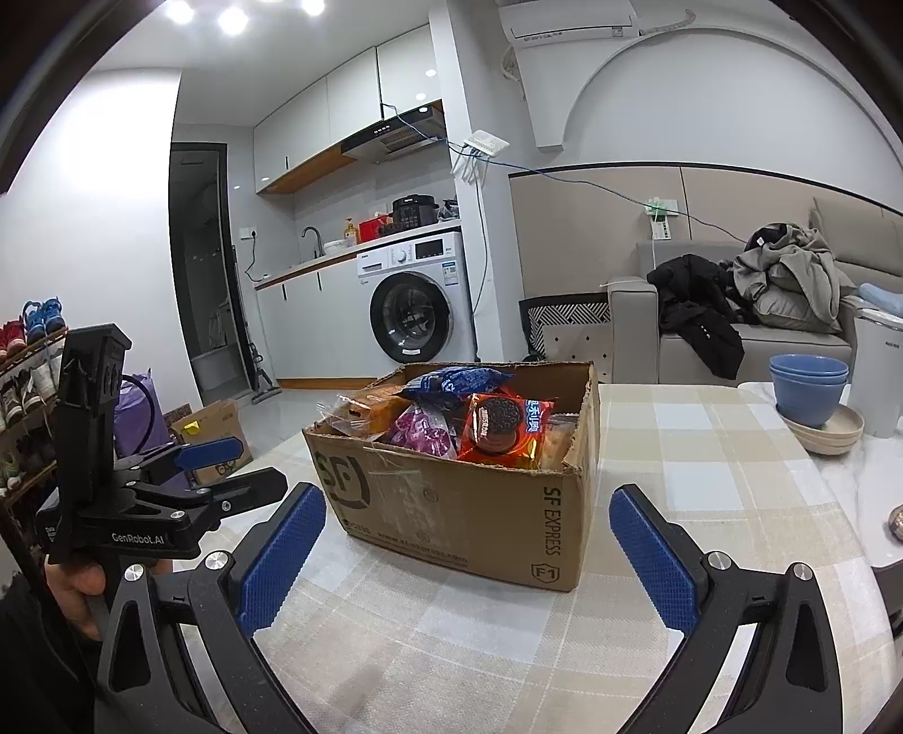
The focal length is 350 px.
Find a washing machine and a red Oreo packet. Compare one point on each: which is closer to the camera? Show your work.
Washing machine: at (415, 281), depth ≈ 168.9 cm
Red Oreo packet: at (506, 427), depth ≈ 19.6 cm
Comparison: 19.6 < 168.9
Closer: red Oreo packet
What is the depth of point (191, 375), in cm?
138.0
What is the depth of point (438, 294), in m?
1.68
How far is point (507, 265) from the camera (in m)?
1.80
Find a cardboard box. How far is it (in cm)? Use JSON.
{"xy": [518, 526], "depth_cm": 17.5}
